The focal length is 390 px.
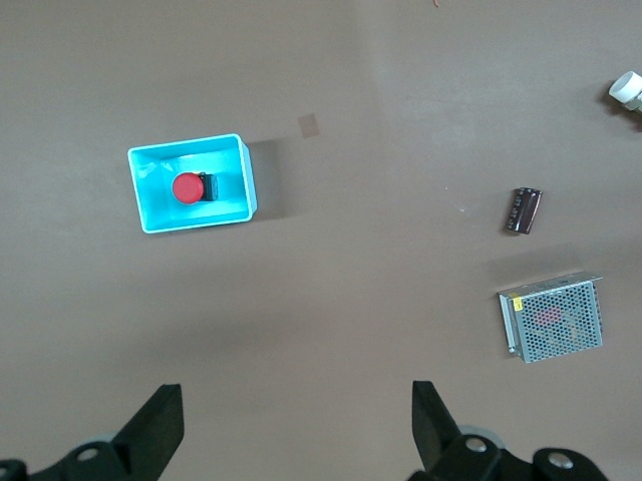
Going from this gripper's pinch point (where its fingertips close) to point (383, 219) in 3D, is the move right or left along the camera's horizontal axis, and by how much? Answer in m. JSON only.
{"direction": "right", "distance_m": 0.095}

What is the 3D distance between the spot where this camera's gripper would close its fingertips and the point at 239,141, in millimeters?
376

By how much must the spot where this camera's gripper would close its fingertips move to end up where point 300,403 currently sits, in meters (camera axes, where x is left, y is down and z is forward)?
(0.026, 0.184, 0.438)

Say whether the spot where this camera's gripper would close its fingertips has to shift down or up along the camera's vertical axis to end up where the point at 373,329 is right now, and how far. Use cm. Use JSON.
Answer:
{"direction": "down", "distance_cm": 6.4}

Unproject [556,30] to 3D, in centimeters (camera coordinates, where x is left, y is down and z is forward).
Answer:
(-30.6, -28.3, 50.8)

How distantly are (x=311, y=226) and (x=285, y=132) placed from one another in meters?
0.14

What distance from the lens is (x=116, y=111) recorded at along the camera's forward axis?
0.54m

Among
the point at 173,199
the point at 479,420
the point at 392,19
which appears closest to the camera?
the point at 392,19

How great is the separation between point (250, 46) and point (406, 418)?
1.936 feet

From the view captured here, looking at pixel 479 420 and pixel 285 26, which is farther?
pixel 479 420

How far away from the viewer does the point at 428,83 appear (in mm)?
524

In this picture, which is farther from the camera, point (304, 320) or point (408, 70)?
point (304, 320)

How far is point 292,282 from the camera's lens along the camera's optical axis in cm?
57.2

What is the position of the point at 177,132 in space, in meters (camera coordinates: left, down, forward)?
(0.207, -0.158, 0.545)

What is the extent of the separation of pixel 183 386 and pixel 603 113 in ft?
2.37

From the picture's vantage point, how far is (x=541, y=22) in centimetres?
50.7

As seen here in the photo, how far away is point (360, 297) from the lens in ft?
1.88

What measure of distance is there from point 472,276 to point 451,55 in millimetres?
306

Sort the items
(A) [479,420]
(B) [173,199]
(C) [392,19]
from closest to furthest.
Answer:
(C) [392,19] < (B) [173,199] < (A) [479,420]

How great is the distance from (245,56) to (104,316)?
435 millimetres

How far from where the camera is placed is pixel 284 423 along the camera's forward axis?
0.61 m

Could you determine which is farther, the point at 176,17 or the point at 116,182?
the point at 116,182

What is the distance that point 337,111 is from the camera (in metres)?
0.53

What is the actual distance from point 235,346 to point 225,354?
0.02 meters

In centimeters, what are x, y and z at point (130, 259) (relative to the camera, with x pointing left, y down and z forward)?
(28.7, 2.1, 57.4)

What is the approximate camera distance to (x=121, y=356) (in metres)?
0.60

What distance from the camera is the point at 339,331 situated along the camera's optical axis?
582mm
